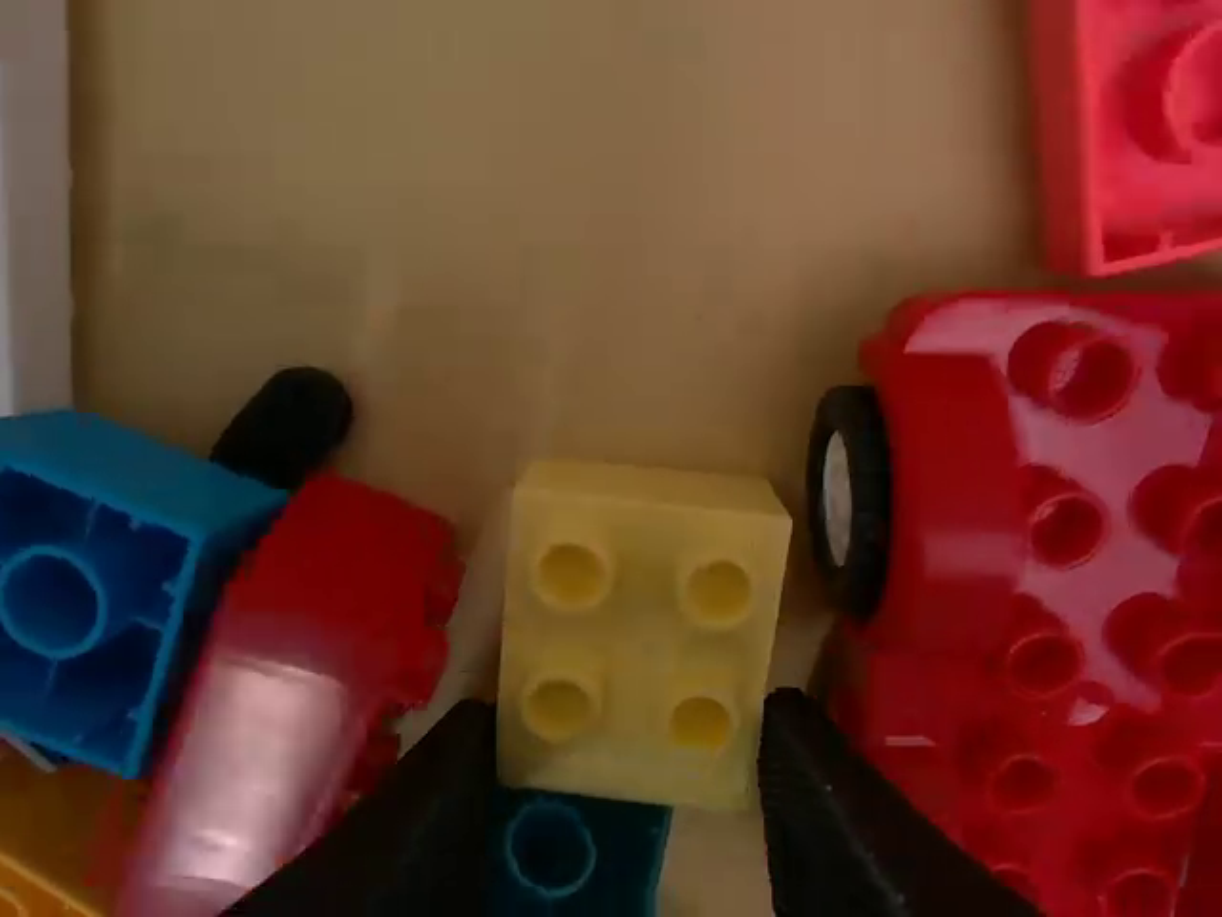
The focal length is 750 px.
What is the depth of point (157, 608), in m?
0.088
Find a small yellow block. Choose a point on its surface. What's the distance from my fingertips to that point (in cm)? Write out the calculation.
Where the fingertips would meet: at (631, 736), depth ≈ 9.5 cm
Small yellow block: at (646, 574), depth ≈ 8.5 cm
Forward = object depth - fingertip depth = 8.5 - 9.5 = -1.0 cm
Right of the fingertips ≈ 0.2 cm
Down from the fingertips ≈ -2.2 cm
Distance = √(forward² + right² + down²) = √((-1.0)² + 0.2² + (-2.2)²) = 2.4 cm
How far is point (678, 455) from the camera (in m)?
0.103
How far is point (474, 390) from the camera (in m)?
0.102
